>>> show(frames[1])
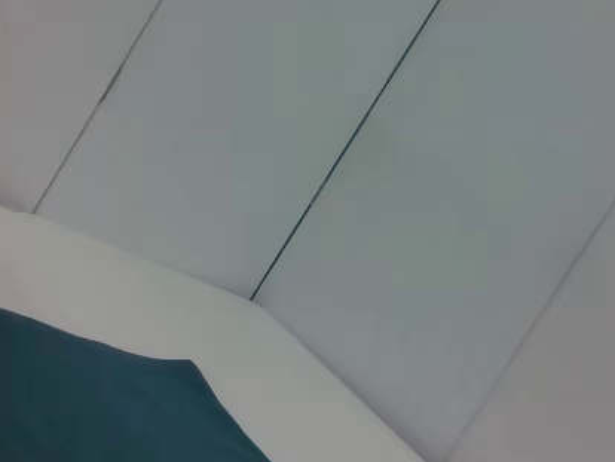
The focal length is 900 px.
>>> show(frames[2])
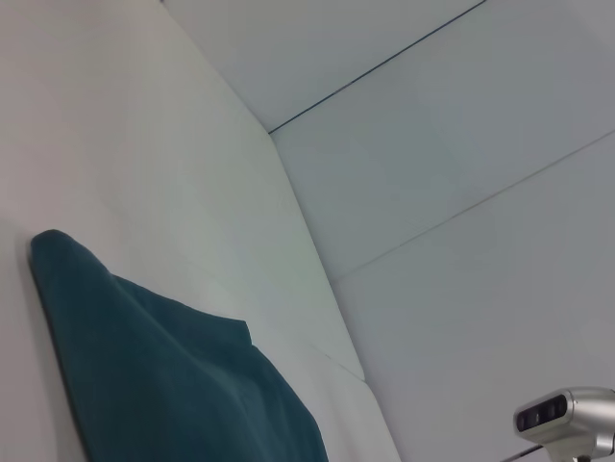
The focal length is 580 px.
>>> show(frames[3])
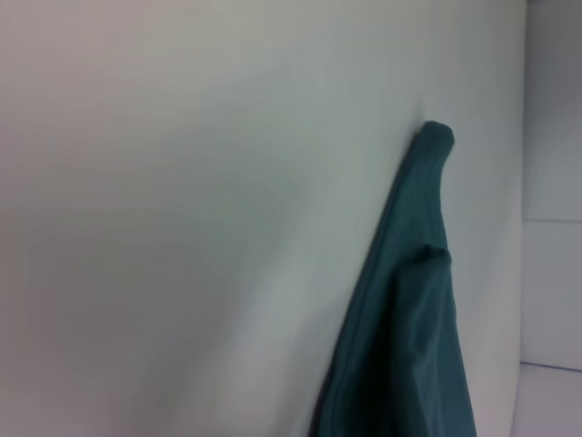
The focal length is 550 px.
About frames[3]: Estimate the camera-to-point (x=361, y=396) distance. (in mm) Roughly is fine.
236
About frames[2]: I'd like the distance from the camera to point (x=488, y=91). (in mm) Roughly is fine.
1057
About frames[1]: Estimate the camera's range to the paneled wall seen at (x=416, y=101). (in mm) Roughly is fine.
1207
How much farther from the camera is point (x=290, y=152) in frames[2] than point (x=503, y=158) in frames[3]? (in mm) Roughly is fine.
502
